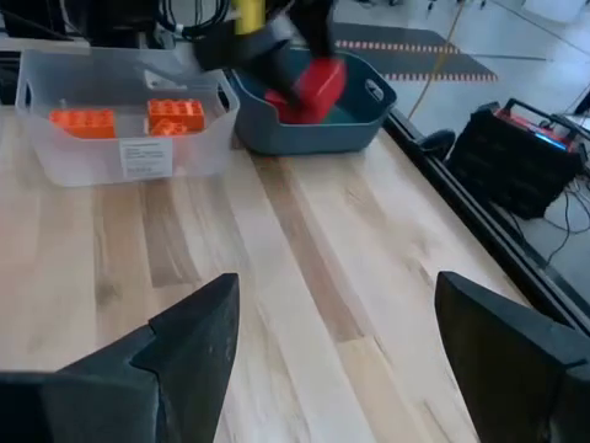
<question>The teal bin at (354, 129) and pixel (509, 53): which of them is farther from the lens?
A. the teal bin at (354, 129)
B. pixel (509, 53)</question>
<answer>B</answer>
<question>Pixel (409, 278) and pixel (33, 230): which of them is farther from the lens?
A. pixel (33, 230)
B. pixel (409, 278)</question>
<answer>B</answer>
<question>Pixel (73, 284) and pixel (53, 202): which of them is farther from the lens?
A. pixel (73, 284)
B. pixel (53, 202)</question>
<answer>B</answer>
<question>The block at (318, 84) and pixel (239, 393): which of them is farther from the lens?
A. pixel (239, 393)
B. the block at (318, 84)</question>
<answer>B</answer>
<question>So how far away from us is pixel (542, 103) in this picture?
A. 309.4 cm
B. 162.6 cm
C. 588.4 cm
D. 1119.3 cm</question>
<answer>A</answer>
